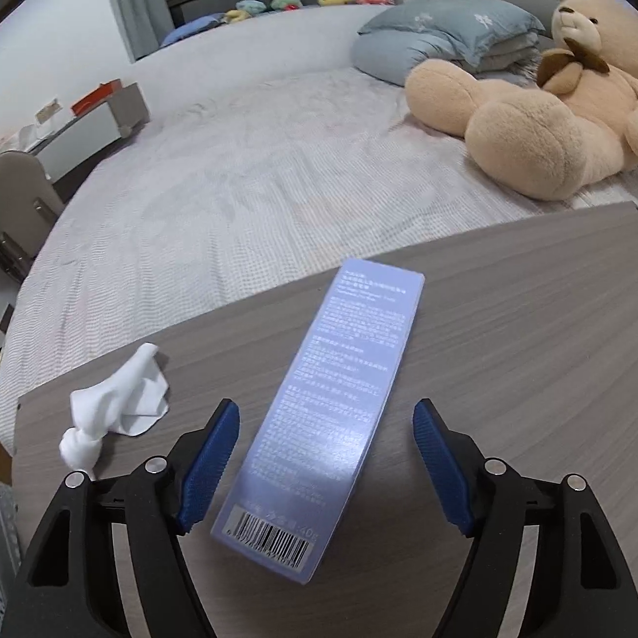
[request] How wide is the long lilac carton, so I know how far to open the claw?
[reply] 4.3 cm
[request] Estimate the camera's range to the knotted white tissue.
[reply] 14.0 cm
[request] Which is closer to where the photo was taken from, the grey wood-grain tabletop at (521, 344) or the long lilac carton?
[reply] the long lilac carton
